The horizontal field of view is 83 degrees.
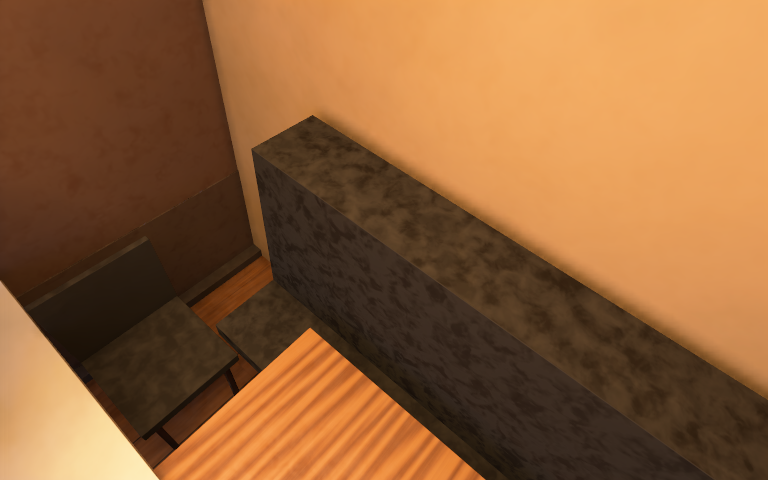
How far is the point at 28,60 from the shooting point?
1067 millimetres

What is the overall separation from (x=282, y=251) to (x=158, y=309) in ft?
1.706

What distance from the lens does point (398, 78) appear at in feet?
3.273

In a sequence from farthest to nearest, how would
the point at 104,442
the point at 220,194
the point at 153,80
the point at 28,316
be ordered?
the point at 220,194 → the point at 153,80 → the point at 28,316 → the point at 104,442

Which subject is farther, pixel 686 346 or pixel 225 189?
pixel 225 189

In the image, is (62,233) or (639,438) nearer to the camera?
(639,438)

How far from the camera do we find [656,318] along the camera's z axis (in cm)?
91.2

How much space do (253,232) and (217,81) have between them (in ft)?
2.658

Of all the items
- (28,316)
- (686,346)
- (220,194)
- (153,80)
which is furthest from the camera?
(220,194)

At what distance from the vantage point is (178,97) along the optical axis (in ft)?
4.727

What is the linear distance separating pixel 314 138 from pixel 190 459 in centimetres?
85.8

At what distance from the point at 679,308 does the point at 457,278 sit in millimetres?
439

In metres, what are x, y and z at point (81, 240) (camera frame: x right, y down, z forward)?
(-1.013, 0.002, 1.454)

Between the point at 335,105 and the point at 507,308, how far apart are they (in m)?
0.710

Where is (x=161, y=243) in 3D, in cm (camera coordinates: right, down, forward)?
(-88.9, 1.4, 173.4)

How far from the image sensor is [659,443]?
2.471 ft

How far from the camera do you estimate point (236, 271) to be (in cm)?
214.9

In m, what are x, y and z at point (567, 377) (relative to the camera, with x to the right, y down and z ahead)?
(0.344, 0.258, 0.813)

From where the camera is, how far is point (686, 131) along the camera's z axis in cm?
68.2

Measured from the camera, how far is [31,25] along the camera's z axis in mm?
1033

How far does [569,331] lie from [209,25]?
4.460 feet

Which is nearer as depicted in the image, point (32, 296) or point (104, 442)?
point (104, 442)

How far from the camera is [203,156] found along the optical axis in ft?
5.452
